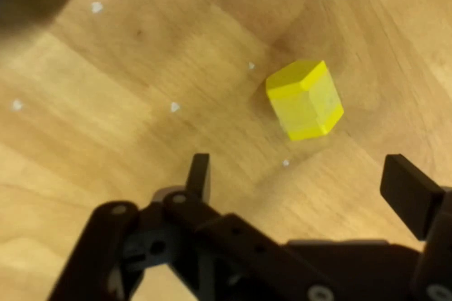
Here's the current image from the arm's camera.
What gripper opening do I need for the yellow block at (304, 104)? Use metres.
roughly 0.040 metres

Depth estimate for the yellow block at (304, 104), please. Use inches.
roughly 7.8 inches

